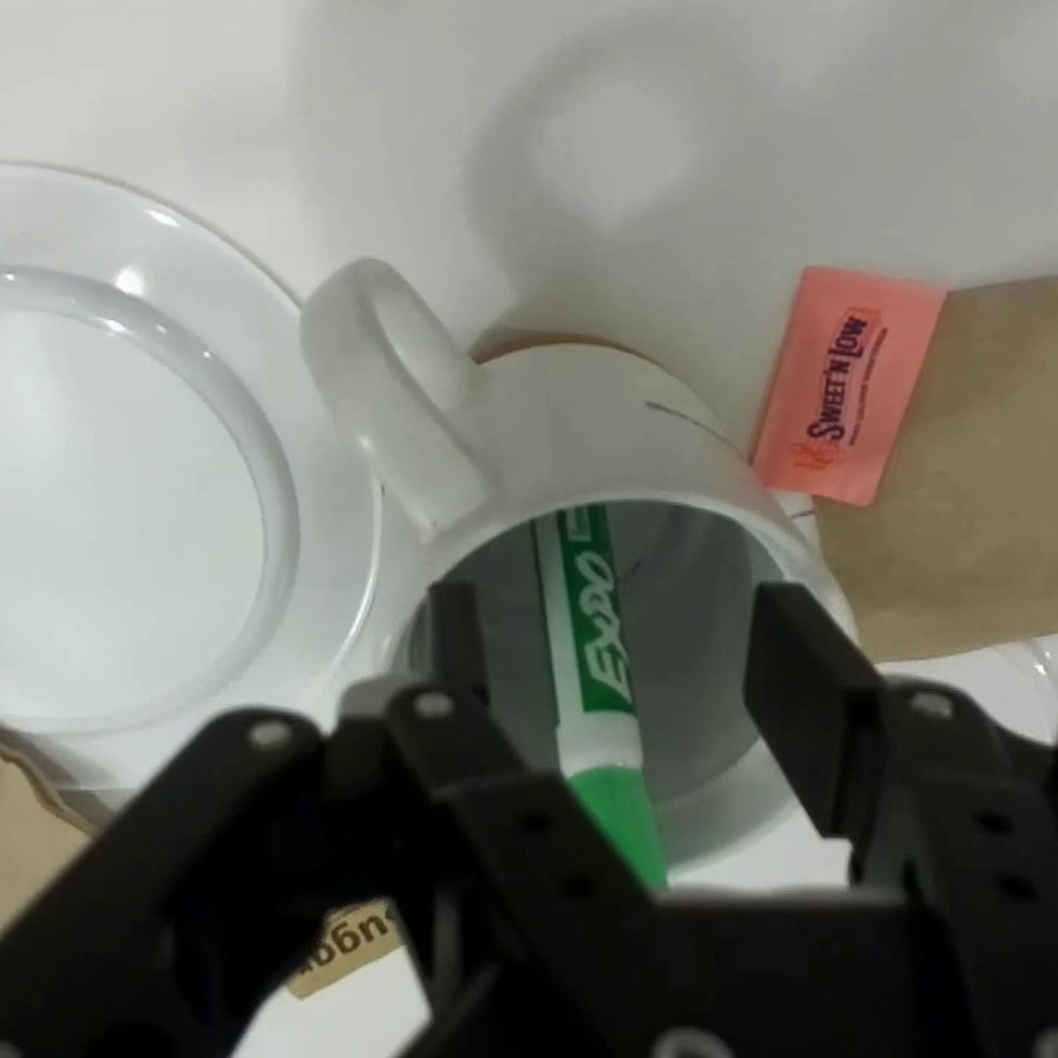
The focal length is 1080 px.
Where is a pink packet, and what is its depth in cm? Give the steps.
Location: (861, 321)
Edges: (812, 493), (876, 274)
Span in pixels = √((876 − 812)² + (493 − 274)²) = 228 px
Real span ≈ 6.0 cm
Depth = focal length × real span ÷ span in pixels = 1080 × 6.0 ÷ 228 = 28.4 cm
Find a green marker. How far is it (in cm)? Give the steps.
Location: (601, 744)
Edges: (557, 708), (631, 695)
Span in pixels = √((631 − 557)² + (708 − 695)²) = 75 px
Real span ≈ 1.5 cm
Depth = focal length × real span ÷ span in pixels = 1080 × 1.5 ÷ 75 = 21.6 cm
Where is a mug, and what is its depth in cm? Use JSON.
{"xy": [522, 435], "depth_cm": 20.3}
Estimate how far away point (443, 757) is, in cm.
11.5
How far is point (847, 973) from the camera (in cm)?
8.7
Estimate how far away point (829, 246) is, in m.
0.27
